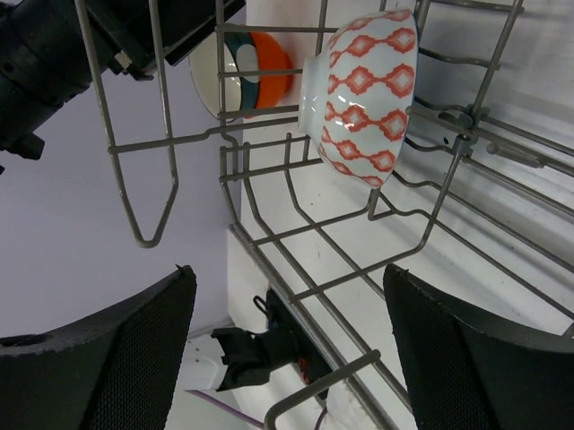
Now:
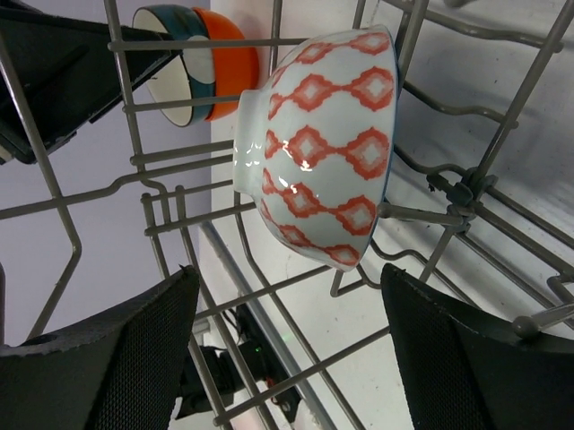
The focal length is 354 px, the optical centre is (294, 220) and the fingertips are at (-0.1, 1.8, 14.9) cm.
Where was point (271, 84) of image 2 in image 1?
[329, 47]
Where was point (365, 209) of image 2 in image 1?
[400, 119]
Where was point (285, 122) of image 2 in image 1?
[343, 66]
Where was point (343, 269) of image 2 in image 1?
[381, 178]
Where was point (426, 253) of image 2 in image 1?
[440, 180]
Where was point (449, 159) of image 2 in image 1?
[454, 100]
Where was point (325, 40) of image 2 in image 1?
[365, 17]
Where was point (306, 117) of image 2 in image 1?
[358, 61]
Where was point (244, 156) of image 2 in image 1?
[310, 102]
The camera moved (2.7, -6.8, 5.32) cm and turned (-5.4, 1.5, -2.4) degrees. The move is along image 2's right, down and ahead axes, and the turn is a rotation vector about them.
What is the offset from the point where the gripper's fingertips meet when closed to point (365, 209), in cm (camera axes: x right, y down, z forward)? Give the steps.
In image 1: (400, 119)
Lens distortion: small
With the camera's turn undone = (400, 119) rotated by (5.4, -1.5, 2.4) degrees = (398, 87)
Disparity in y = 87 - 209 = -122 px
Pixels from centre = 87 - 220 = -133 px
Depth = (focal length × move down - pixels from centre × move ahead) / disparity = (354 × (-6.8) - (-133) × 5.32) / (-122) = (-2407.2 - (-707.56)) / (-122) = -1699.64 / (-122) = 13.9 cm
Right of the camera = (x - centre x) × depth / focal length = (365 - 294) × 13.9 / 354 = 2.8 cm
Down from the camera = (y - centre y) × depth / focal length = (209 - 220) × 13.9 / 354 = -0.4 cm
Offset = (right, down, depth) - fingertips = (2.8, -0.4, 13.9) - (-0.1, 1.8, 14.9) = (2.9, -2.2, -1.0) cm
Between the fingers? no
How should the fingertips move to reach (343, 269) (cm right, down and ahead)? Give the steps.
In image 1: (381, 178)
Lens distortion: small
With the camera's turn undone = (381, 178) rotated by (5.4, -1.5, 2.4) degrees = (375, 148)
Disparity in y = 148 - 269 = -121 px
Pixels from centre = 148 - 220 = -72 px
Depth = (focal length × move down - pixels from centre × move ahead) / disparity = (354 × (-6.8) - (-72) × 5.32) / (-121) = (-2407.2 - (-383.04)) / (-121) = -2024.16 / (-121) = 16.7 cm
Right of the camera = (x - centre x) × depth / focal length = (343 - 294) × 16.7 / 354 = 2.3 cm
Down from the camera = (y - centre y) × depth / focal length = (269 - 220) × 16.7 / 354 = 2.3 cm
Offset = (right, down, depth) - fingertips = (2.3, 2.3, 16.7) - (-0.1, 1.8, 14.9) = (2.4, 0.5, 1.8) cm
Between the fingers? maybe
